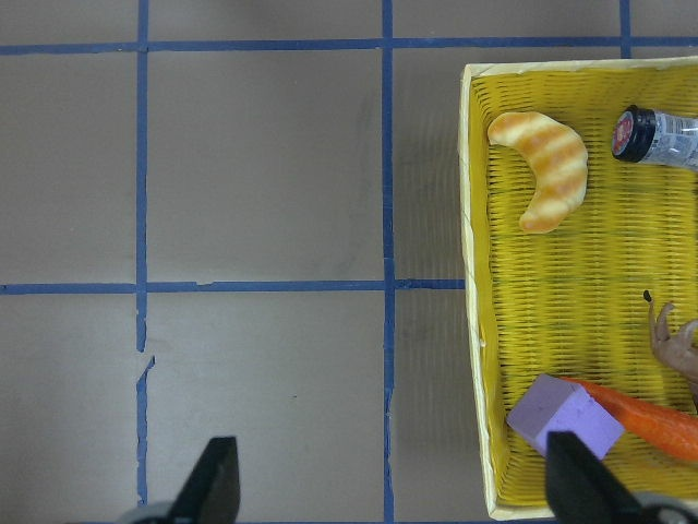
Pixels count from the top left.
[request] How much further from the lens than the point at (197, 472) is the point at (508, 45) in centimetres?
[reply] 37.1 cm
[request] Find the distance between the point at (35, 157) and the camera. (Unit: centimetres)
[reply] 50.1 cm
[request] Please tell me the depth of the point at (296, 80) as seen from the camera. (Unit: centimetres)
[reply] 49.7 cm
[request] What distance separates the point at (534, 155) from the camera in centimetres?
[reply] 45.9 cm
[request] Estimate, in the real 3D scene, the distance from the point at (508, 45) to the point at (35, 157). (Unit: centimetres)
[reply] 48.0 cm
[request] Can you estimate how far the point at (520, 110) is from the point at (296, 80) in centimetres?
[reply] 21.7 cm
